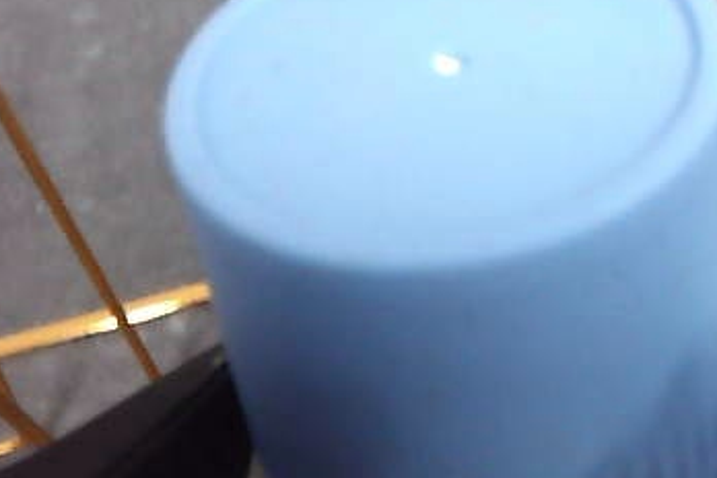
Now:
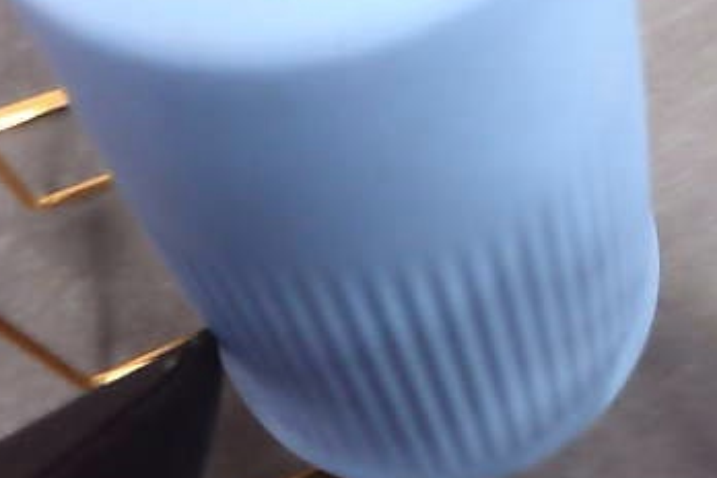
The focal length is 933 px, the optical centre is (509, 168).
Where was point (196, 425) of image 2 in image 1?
on the gripper
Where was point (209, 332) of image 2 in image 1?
on the gripper
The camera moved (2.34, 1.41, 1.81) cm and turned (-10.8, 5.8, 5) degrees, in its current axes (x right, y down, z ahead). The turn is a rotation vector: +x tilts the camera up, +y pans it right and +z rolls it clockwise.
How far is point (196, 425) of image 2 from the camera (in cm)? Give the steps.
Same point in image 1: it moves with the camera, so can't triangulate
Depth by eye ≈ 12.0 cm
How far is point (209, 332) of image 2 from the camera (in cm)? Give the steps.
Same point in image 1: it moves with the camera, so can't triangulate
Depth by eye ≈ 12.6 cm
